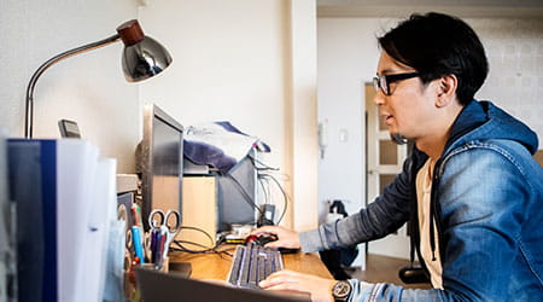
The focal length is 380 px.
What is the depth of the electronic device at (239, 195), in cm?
170.6
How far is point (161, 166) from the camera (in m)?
0.965
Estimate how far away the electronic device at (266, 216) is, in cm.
169.7
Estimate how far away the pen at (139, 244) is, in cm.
69.4
